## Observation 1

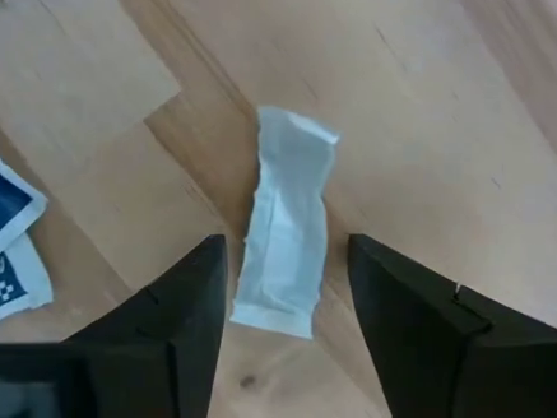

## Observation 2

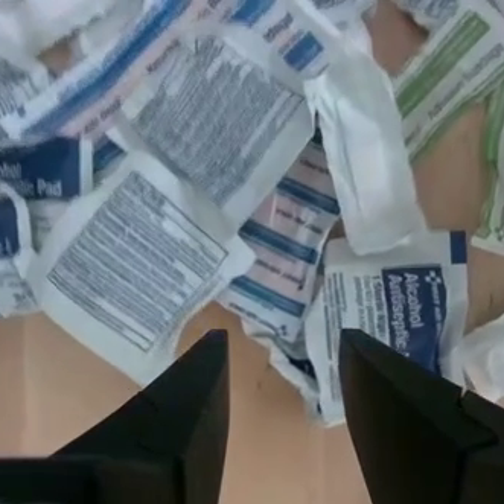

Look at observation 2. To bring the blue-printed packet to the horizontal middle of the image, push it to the left.
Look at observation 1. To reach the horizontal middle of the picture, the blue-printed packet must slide right.
